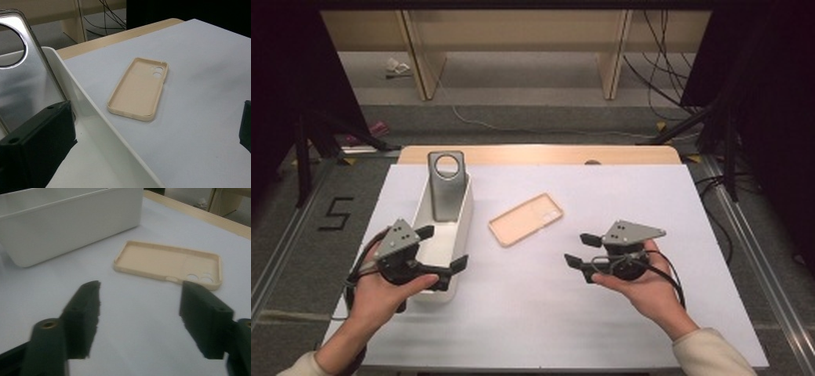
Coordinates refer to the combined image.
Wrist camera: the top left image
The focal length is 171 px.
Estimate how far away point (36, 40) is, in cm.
22.5
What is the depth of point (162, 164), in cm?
21.8
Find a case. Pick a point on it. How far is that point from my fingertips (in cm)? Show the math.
Where the fingertips would meet: pixel (157, 105), depth ≈ 11.4 cm
Case: pixel (139, 88), depth ≈ 32.6 cm
Forward = object depth − fingertip depth = 32.6 − 11.4 = 21.2 cm
Right of the fingertips ≈ -1.7 cm
Down from the fingertips ≈ -1.7 cm
Total distance = √(forward² + right² + down²) = √(21.2² + (-1.7)² + (-1.7)²) = 21.3 cm
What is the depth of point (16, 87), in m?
0.21
